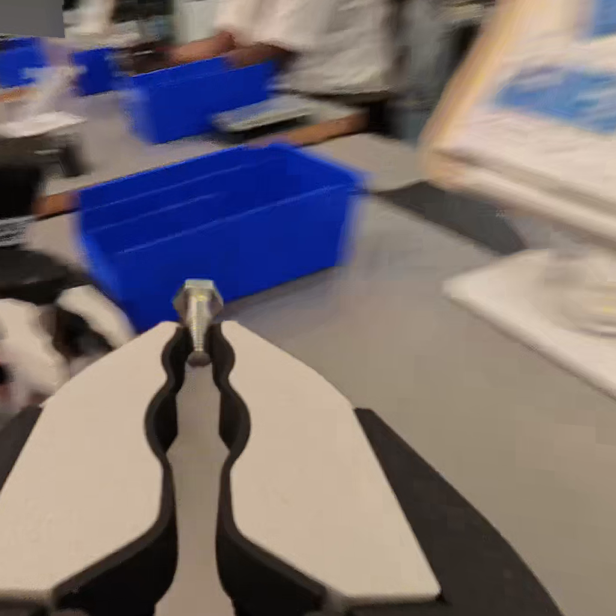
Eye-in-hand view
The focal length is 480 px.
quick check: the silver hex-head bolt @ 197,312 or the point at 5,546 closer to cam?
the point at 5,546

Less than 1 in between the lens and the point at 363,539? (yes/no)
no

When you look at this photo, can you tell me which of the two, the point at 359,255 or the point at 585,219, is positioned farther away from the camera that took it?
the point at 359,255

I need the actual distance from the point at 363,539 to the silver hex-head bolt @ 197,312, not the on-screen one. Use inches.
3.2 in

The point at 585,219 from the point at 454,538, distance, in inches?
14.2 in

